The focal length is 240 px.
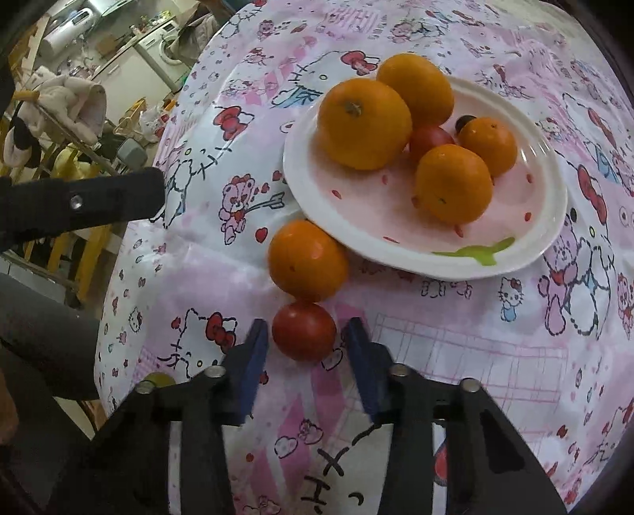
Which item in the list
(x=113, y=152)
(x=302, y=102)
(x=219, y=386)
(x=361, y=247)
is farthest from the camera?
(x=113, y=152)

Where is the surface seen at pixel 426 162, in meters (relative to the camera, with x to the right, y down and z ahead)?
(0.062, -0.053, 0.108)

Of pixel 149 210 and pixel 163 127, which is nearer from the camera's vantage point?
pixel 149 210

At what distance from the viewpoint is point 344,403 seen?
108 mm

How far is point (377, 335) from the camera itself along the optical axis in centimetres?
11.6

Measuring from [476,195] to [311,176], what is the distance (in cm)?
9.8

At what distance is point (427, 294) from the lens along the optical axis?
0.373 feet

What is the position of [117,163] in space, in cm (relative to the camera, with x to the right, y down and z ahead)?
(-149.1, -79.1, 136.1)

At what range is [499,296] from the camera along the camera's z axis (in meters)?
0.096

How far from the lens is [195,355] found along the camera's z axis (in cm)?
13.9

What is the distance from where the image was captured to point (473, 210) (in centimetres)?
10.1

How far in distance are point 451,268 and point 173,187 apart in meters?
0.208

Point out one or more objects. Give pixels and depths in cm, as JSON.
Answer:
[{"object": "tablecloth", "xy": [456, 357], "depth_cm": 9.7}, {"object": "tomato", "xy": [304, 331], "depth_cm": 11.1}, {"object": "plate", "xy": [416, 258], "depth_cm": 10.3}]

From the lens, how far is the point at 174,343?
143mm

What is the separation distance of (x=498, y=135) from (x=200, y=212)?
216 mm

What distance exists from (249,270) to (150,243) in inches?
3.99

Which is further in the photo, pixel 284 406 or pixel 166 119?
pixel 166 119

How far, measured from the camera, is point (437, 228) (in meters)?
0.123
